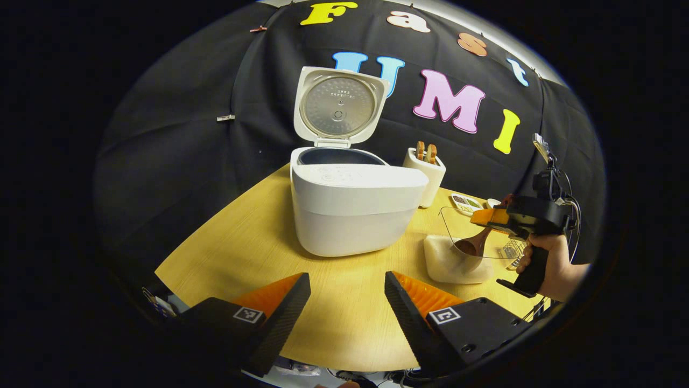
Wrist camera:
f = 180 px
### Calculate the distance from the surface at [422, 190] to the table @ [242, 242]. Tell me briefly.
Straight line: 36.4 centimeters.

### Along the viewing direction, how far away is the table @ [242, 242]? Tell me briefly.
Depth: 30.5 centimeters.

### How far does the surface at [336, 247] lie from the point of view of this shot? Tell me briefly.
Maybe 27.7 centimeters.

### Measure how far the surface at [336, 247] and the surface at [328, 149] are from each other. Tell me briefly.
Best guess: 28.8 centimeters.

